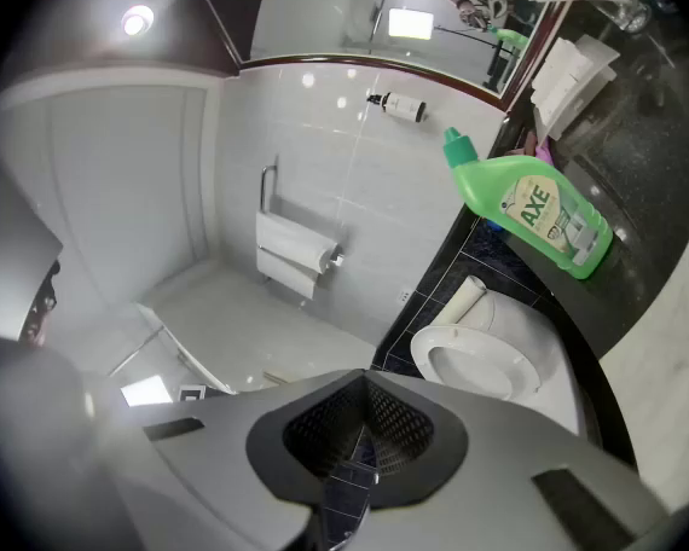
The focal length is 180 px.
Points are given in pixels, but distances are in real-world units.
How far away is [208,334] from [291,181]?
83.9cm

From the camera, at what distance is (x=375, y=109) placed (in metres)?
0.449

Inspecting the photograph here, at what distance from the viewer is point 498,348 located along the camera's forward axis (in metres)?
0.384

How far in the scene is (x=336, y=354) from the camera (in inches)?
35.65

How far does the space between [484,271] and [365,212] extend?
488 millimetres

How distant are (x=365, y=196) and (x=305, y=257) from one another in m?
0.332

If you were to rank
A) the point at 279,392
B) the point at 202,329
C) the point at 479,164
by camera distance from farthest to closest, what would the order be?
the point at 202,329
the point at 479,164
the point at 279,392

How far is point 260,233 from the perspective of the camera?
79.8cm

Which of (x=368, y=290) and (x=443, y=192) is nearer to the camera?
(x=443, y=192)

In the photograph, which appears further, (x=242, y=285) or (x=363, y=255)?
(x=242, y=285)

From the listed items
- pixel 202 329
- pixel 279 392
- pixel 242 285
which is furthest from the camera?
pixel 242 285

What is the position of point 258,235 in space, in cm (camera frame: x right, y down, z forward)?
(-40.5, -18.7, 81.1)

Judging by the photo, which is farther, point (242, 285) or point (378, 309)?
point (242, 285)

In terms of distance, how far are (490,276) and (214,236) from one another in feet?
5.031

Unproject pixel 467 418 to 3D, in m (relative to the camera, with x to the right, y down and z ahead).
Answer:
(0.041, 0.050, 0.045)

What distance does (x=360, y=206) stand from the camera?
2.089 feet

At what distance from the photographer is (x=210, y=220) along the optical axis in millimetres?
1023

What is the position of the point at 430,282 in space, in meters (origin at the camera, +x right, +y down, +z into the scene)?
(0.337, 0.027, 0.663)

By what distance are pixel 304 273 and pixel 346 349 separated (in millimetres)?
467

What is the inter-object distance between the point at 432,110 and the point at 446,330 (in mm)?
666

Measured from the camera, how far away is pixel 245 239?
1.016 m

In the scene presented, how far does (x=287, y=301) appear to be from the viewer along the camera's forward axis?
1.114 m

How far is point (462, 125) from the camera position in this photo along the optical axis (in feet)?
1.212
